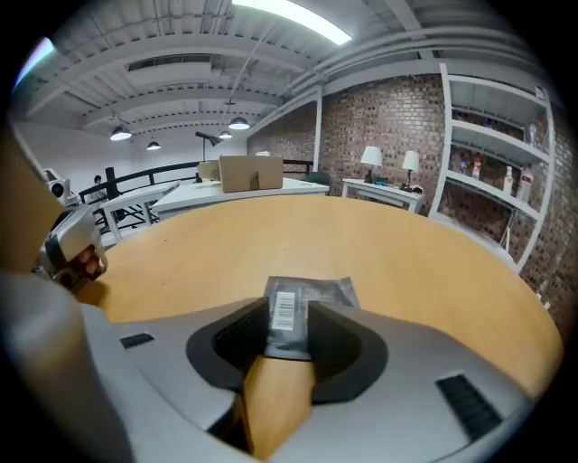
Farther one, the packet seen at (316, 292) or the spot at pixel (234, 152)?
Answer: The spot at pixel (234, 152), I'd say.
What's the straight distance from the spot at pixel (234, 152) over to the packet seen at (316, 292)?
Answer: It comes to 5.60 metres.
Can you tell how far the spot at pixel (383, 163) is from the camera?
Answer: The spot at pixel (383, 163) sits about 1.56 metres away.
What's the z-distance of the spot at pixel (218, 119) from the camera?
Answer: Estimated at 3.64 metres.
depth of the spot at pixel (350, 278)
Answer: It's roughly 0.15 metres from the lens.
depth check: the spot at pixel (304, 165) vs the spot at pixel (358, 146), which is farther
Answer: The spot at pixel (304, 165), it's more distant.
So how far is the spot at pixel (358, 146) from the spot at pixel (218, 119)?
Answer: Close to 4.65 metres.
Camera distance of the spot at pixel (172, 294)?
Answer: I'd estimate 0.11 metres.
